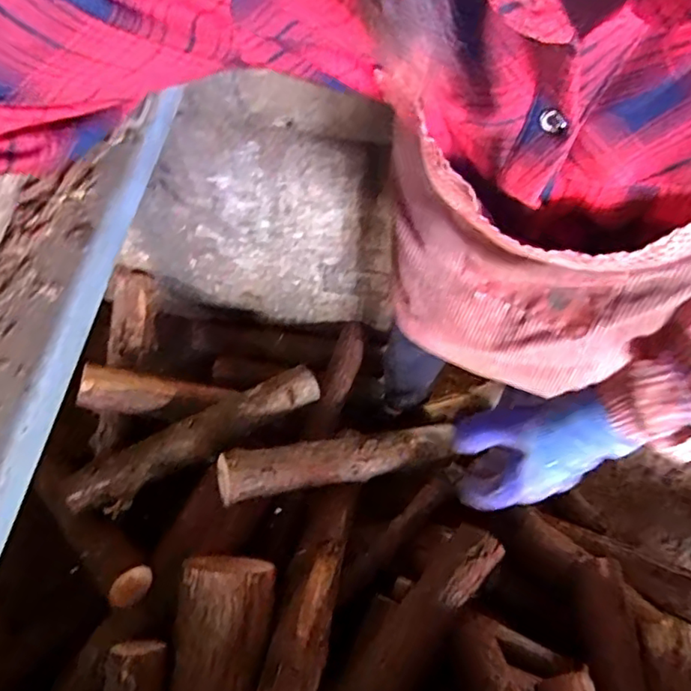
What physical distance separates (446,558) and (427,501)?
0.449 feet

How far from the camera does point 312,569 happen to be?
3.383ft

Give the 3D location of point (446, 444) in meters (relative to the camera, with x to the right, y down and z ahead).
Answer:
(0.215, 0.212, 1.243)

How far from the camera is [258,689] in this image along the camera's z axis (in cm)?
90.5

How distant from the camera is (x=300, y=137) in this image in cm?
83.4

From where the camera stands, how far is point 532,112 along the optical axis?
244 mm

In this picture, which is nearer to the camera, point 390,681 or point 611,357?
point 611,357

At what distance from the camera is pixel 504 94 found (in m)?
0.240

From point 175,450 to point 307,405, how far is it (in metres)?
0.282

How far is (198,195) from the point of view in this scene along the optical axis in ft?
3.290

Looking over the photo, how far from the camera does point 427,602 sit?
1.036 metres

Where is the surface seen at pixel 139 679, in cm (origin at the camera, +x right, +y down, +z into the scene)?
(-32.1, 51.9, 90.6)

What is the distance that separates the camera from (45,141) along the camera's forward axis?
0.270 metres

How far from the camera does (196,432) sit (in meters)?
1.140

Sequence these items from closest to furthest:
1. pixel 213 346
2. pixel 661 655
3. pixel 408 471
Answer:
pixel 661 655 → pixel 408 471 → pixel 213 346

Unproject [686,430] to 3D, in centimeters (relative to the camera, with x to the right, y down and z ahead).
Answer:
(23.5, 5.9, 40.3)

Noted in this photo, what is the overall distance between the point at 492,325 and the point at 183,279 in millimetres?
778

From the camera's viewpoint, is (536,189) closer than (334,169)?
Yes

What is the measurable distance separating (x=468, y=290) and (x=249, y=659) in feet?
2.195

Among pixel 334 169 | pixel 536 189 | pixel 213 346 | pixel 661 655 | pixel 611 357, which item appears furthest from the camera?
pixel 213 346

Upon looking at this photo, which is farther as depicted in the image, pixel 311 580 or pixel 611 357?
pixel 311 580

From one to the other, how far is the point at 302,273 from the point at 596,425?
80.0 centimetres

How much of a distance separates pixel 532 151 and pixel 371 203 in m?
0.684
